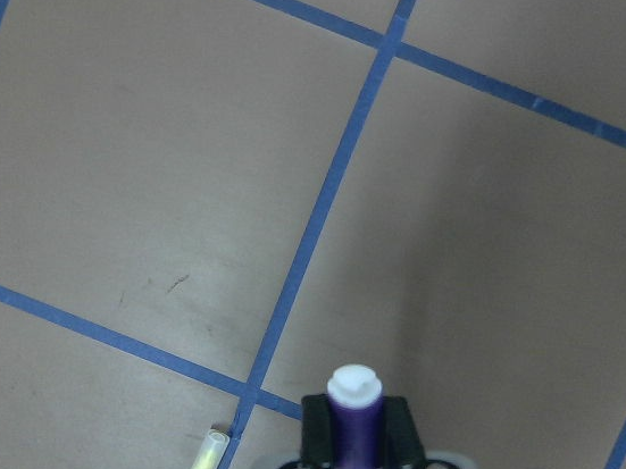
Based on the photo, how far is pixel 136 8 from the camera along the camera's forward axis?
33.5 centimetres

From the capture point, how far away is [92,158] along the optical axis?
33.9 cm

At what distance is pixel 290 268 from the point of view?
13.38 inches

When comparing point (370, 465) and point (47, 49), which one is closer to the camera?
point (370, 465)

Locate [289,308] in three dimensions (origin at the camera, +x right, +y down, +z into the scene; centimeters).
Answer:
(-1.5, 4.8, 34.1)

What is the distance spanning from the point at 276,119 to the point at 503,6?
15.8 cm

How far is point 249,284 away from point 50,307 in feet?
0.431

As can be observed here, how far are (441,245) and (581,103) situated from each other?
124 millimetres

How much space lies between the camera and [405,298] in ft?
1.112

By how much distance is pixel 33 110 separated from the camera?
339 millimetres

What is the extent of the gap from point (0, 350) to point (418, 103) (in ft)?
1.036

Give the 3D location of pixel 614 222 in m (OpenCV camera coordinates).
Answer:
(0.191, -0.008, 0.334)

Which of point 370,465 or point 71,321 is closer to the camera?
point 370,465

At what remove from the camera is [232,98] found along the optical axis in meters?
0.336

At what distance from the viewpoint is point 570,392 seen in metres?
0.339

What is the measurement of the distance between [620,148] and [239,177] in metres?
0.242

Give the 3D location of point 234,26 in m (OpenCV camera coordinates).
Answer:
(-0.049, -0.131, 0.334)

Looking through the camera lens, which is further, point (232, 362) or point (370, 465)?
point (232, 362)

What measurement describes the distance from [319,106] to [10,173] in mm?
204

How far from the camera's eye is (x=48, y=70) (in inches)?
13.29

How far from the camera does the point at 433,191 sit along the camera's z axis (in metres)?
0.336
